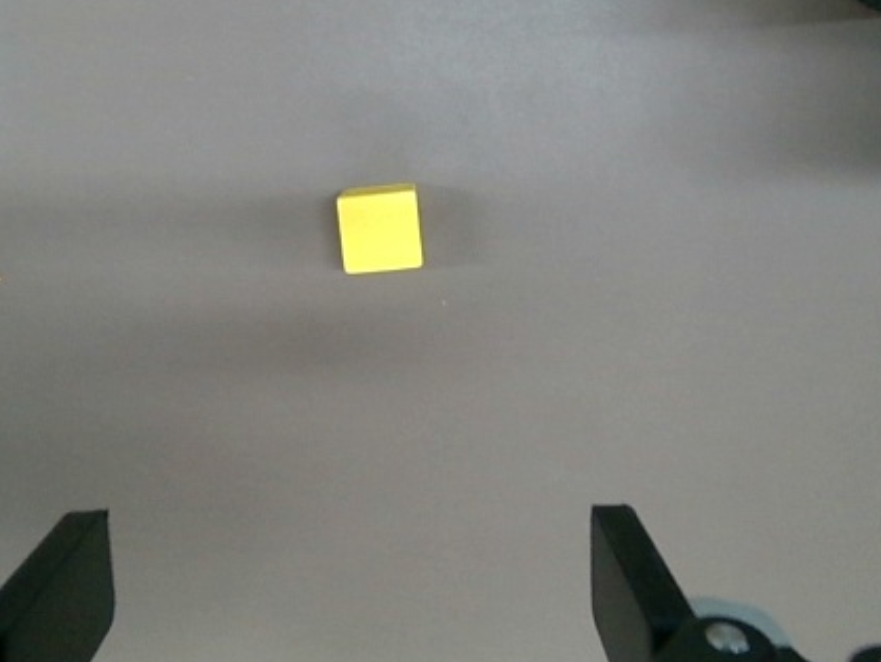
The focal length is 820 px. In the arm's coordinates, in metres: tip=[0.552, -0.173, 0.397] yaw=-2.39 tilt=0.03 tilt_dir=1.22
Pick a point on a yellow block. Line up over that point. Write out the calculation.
Yellow block: at (380, 216)
Spot straight below the gripper: (398, 247)
Gap right in the image ≈ -0.012 m
Gap up in the image ≈ 0.019 m
Image right, in the arm's axes = (cos(yaw), sin(yaw)) = (cos(-2.39), sin(-2.39)) = (-0.731, -0.683)
Image up, in the arm's axes = (-sin(yaw), cos(yaw)) = (0.683, -0.731)
Move = gap right * image right + gap up * image up = -0.012 * (-0.731, -0.683) + 0.019 * (0.683, -0.731) = (0.022, -0.006) m
New position = tip + move = (0.552, -0.173) + (0.022, -0.006) = (0.574, -0.179) m
Distance to move = sqrt(0.022^2 + (-0.006)^2) = 0.023 m
Lined up to begin with (within 0.02 m)? 0.023 >= 0.02, so no
